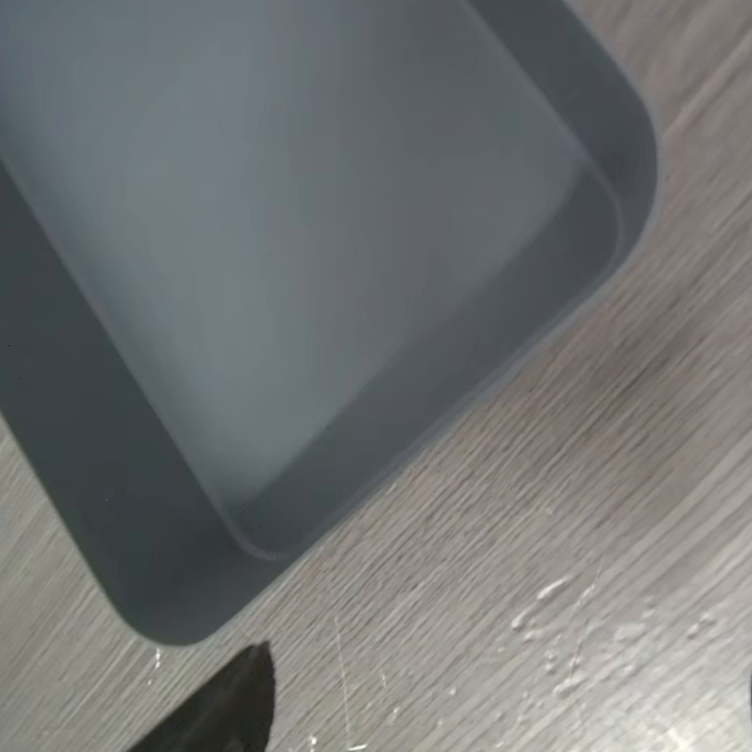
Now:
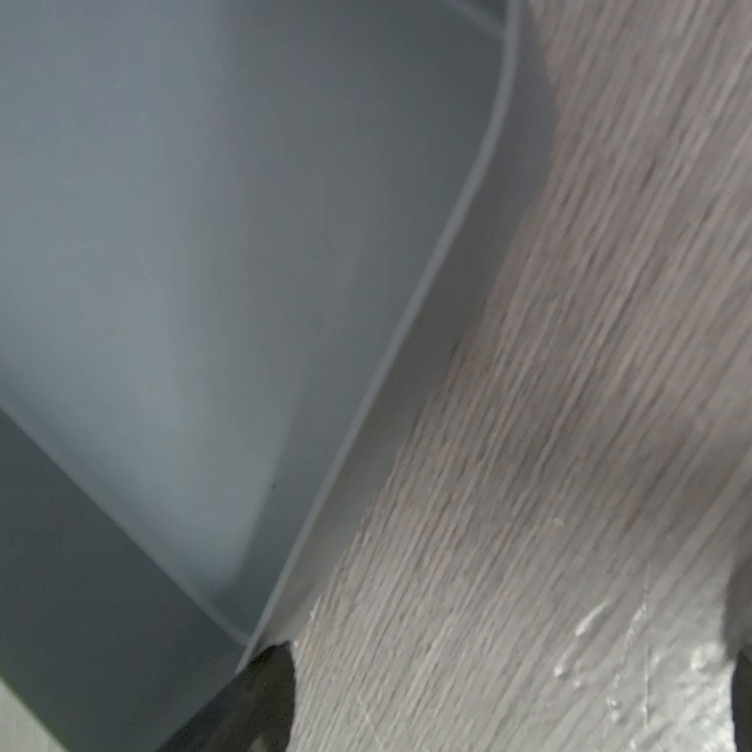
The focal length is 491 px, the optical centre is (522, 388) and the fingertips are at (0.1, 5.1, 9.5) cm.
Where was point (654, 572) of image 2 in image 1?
[606, 562]
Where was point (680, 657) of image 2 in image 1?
[608, 629]
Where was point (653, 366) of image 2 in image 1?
[646, 421]
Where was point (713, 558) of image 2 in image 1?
[649, 561]
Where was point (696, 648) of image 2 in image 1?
[621, 624]
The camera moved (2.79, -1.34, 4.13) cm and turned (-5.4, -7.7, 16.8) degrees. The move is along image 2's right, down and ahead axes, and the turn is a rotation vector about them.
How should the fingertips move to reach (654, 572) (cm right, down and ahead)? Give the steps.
In image 1: (606, 562)
Lens distortion: small
Without the rotation = (606, 562) rotated by (5.4, 7.7, -16.8) degrees = (713, 476)
Shift in y = 476 - 572 = -96 px
Pixels from centre = 476 - 388 = 88 px
Depth = (focal length × move down - pixels from centre × move ahead) / shift = (491 × (-1.34) - 88 × 4.13) / (-96) = (-657.94 - 363.44) / (-96) = -1021.38 / (-96) = 10.6 cm
Right of the camera ≈ 2.9 cm
Down from the camera ≈ 3.7 cm
From the fingertips = (right, down, depth) - fingertips = (2.9, 3.7, 10.6) - (0.1, 5.1, 9.5) = (2.8, -1.4, 1.1) cm
Between the fingers? no
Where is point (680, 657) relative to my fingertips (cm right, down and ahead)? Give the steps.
In image 1: (608, 629)
Lens distortion: small
Without the rotation = (608, 629) rotated by (5.4, 7.7, -16.8) degrees = (733, 539)
Shift in y = 539 - 657 = -118 px
Pixels from centre = 539 - 388 = 151 px
Depth = (focal length × move down - pixels from centre × move ahead) / shift = (491 × (-1.34) - 151 × 4.13) / (-118) = (-657.94 - 623.63) / (-118) = -1281.57 / (-118) = 10.9 cm
Right of the camera ≈ 3.5 cm
Down from the camera ≈ 5.6 cm
From the fingertips = (right, down, depth) - fingertips = (3.5, 5.6, 10.9) - (0.1, 5.1, 9.5) = (3.4, 0.5, 1.4) cm
Between the fingers? maybe
